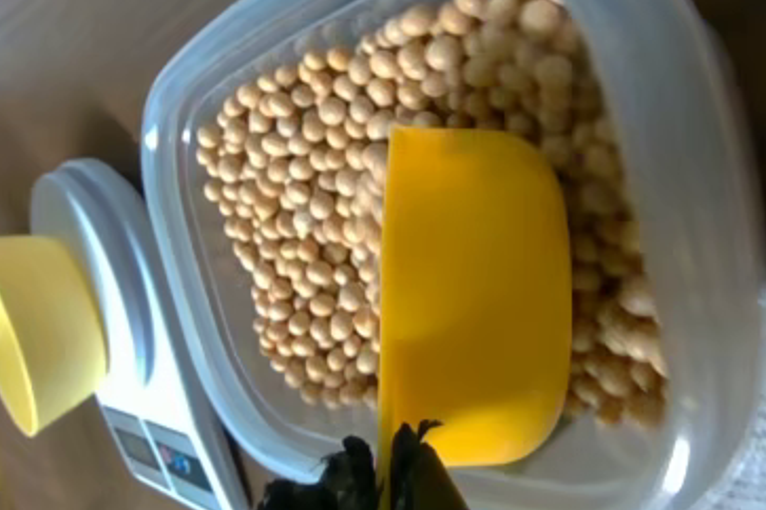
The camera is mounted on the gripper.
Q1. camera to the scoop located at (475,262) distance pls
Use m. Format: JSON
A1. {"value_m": 0.111}

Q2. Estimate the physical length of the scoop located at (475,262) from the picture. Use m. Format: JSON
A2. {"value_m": 0.058}

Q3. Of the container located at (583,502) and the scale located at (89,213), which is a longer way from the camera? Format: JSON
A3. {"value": "scale"}

